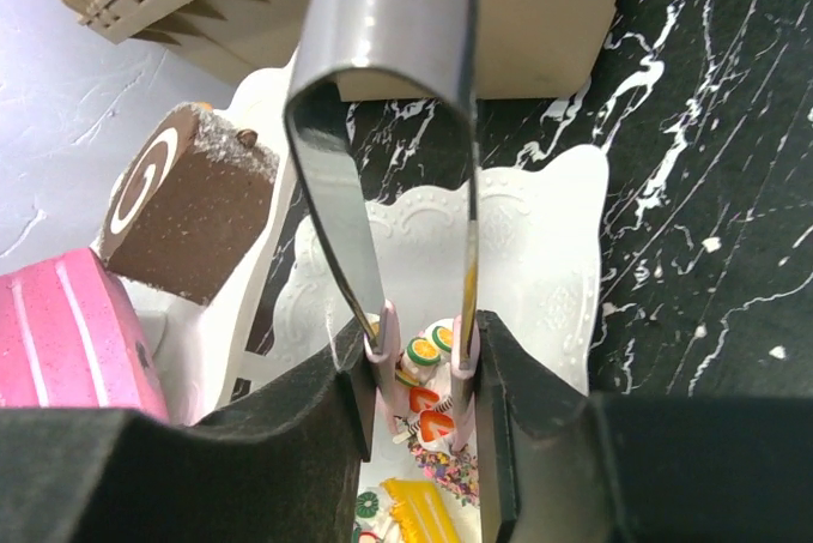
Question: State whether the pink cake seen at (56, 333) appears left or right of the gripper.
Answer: left

